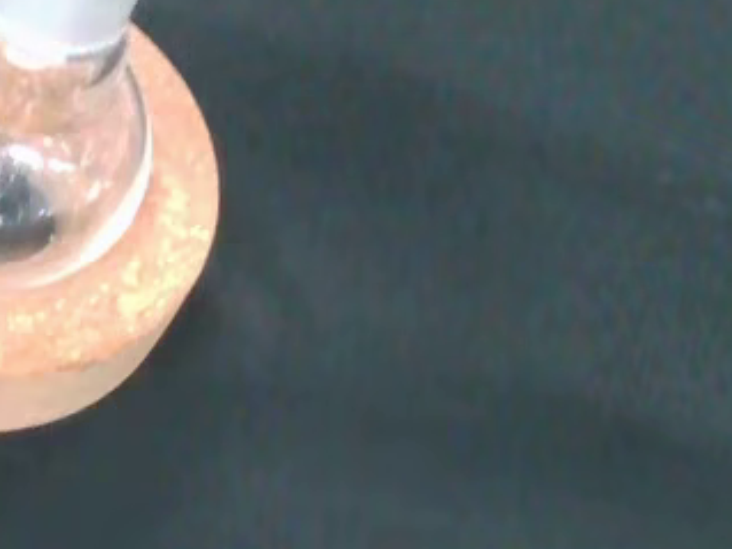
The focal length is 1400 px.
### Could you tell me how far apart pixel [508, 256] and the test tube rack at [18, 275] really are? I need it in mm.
not in view

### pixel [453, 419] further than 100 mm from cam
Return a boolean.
true

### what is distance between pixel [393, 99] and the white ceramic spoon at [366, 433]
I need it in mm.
no white ceramic spoon visible

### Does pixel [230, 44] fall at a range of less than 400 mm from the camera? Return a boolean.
true

